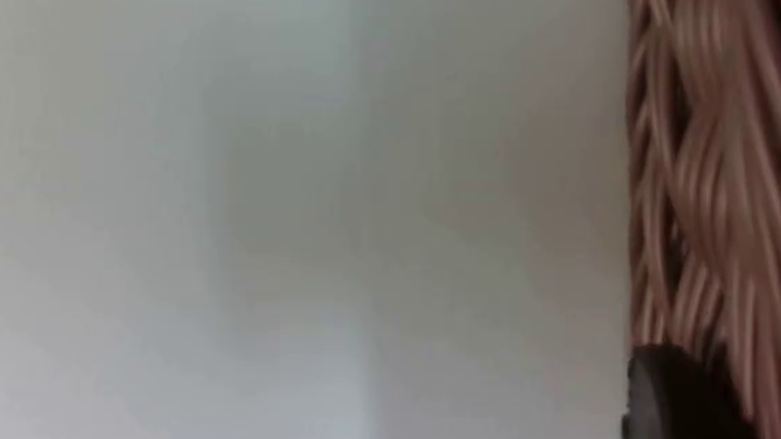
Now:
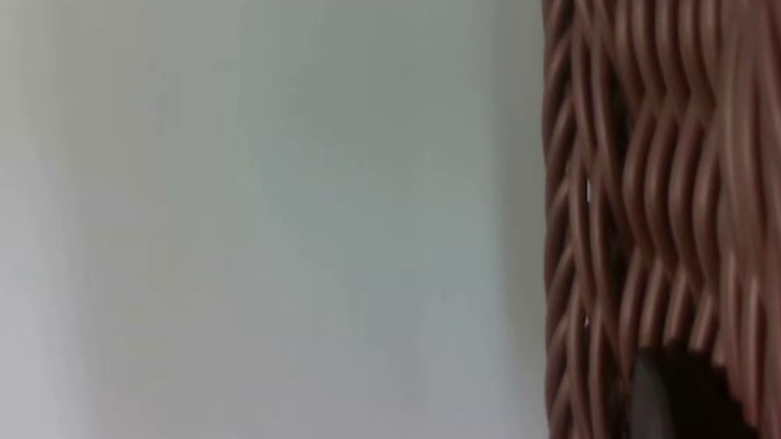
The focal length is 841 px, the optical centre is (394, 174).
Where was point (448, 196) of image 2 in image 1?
out of view
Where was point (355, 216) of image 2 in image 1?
out of view
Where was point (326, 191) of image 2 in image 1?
out of view
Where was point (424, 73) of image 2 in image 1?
out of view
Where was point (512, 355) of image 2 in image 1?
out of view
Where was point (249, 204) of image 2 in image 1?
out of view
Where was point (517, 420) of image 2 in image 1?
out of view
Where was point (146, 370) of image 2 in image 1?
out of view
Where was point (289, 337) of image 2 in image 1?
out of view
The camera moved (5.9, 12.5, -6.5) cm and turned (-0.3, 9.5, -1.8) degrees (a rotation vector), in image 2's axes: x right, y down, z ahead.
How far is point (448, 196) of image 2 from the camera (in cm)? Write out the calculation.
Same point in image 1: out of view, so can't triangulate
Depth by eye ~ 27.2 cm
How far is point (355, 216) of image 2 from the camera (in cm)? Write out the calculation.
Same point in image 1: out of view, so can't triangulate
Depth by eye ~ 25.9 cm
